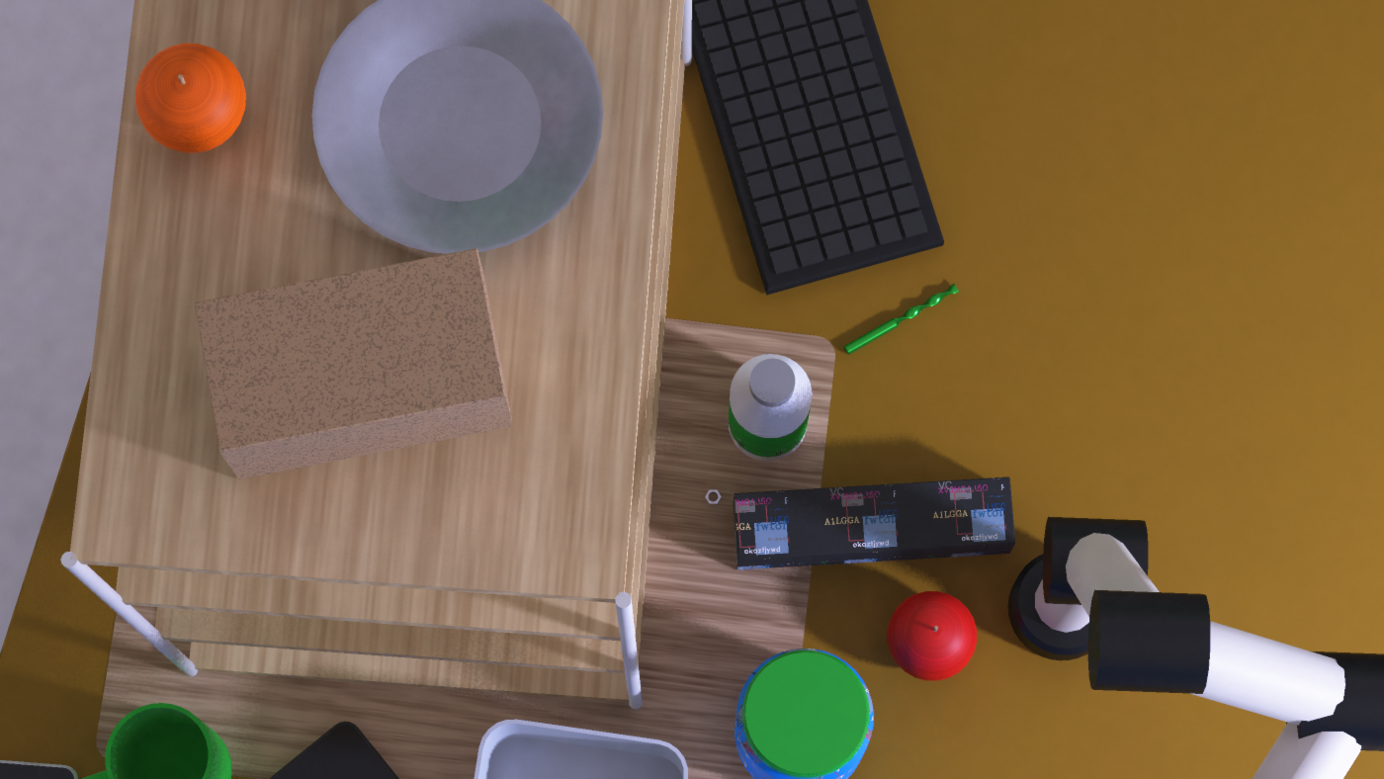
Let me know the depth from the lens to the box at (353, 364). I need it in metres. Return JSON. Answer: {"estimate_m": 1.73}
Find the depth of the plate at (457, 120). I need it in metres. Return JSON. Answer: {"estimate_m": 1.83}
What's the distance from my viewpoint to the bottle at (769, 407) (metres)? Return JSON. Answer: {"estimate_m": 2.15}
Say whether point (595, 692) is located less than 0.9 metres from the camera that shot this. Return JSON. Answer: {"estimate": false}
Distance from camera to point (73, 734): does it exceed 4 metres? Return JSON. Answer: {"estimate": false}
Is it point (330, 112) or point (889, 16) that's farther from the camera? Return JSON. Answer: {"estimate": "point (889, 16)"}
